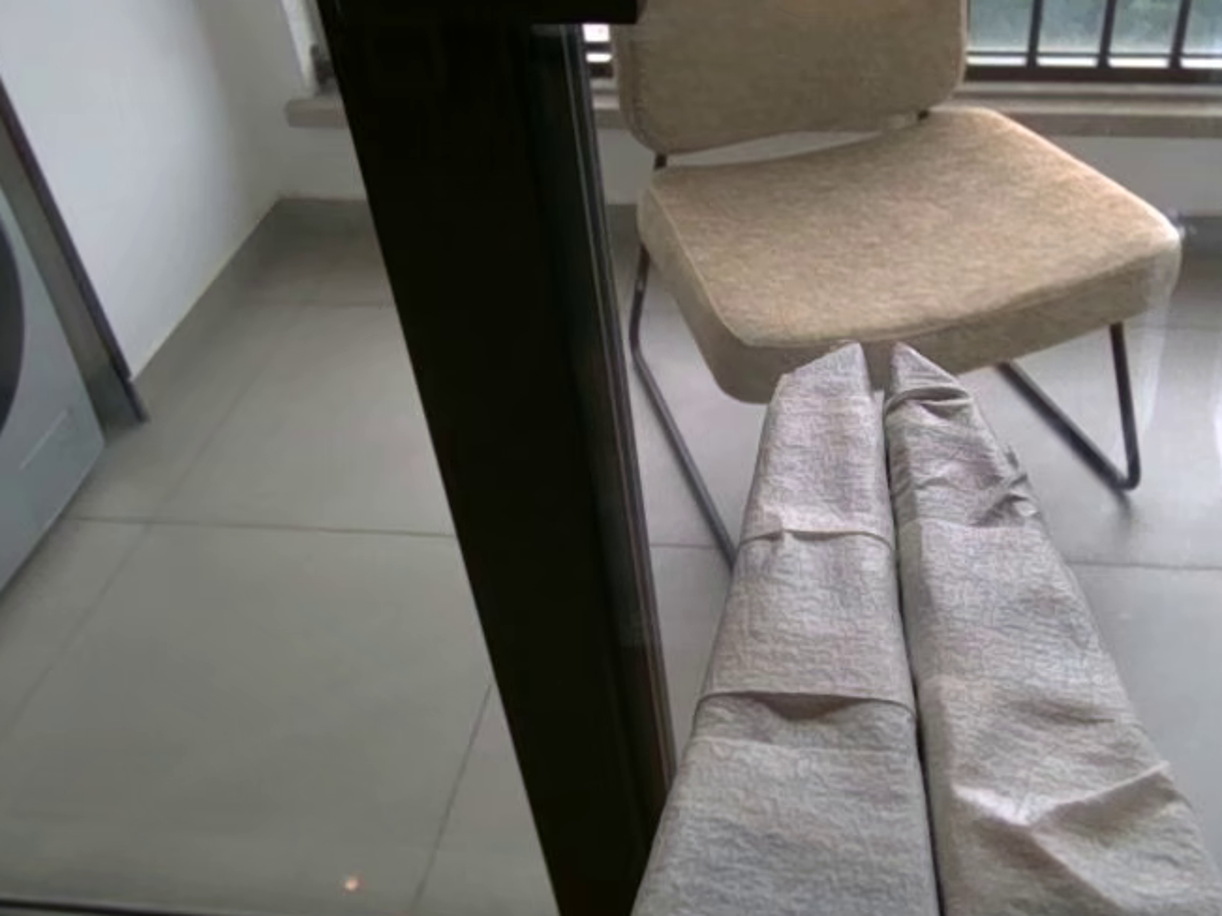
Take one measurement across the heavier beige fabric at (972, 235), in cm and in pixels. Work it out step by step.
True size ~ 60.8 cm
Edge pixels: (678, 300), (1140, 199)
Size in the image = sqrt((1140 - 678)**2 + (300 - 199)**2) = 473 px
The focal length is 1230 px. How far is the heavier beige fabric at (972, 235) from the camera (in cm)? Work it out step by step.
Distance = focal length * true size / size in the image = 1230 * 60.8 / 473 = 158.1 cm
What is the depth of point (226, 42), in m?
2.067
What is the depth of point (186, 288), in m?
2.022
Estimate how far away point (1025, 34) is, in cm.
207.1
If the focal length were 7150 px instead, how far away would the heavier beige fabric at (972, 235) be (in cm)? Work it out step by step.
Distance = focal length * true size / size in the image = 7150 * 60.8 / 473 = 919.1 cm
